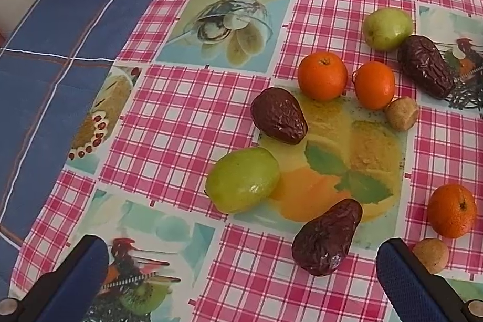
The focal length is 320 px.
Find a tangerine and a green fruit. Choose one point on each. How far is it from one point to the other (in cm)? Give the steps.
Tangerine: pixel (323, 73), depth ≈ 22.5 cm
Green fruit: pixel (244, 175), depth ≈ 20.0 cm
Difference across the image ≈ 9.1 cm
Depth difference = 22.5 - 20.0 = 2.5 cm
Distance = sqrt(difference across the image^2 + depth difference^2) = sqrt(9.1^2 + 2.5^2) = 9.4 cm
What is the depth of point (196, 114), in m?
0.267
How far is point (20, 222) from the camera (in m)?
0.258
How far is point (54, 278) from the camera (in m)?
0.074
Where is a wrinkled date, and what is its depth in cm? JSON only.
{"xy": [323, 241], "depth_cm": 17.6}
